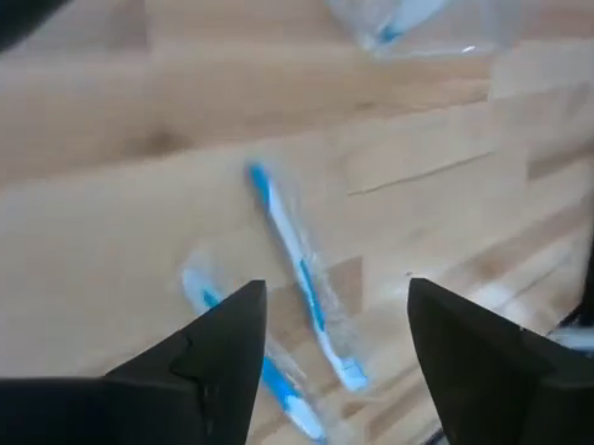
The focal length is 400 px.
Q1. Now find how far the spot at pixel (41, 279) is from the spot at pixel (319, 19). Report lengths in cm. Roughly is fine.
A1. Around 18 cm

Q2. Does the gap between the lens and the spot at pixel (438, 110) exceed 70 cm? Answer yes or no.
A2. No

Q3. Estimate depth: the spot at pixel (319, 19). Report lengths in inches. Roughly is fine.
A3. Around 9 in

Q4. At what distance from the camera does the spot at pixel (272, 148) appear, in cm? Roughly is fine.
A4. Around 22 cm

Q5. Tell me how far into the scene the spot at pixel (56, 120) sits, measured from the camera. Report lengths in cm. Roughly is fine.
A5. Around 16 cm

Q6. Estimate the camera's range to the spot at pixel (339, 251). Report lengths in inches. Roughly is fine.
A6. Around 10 in

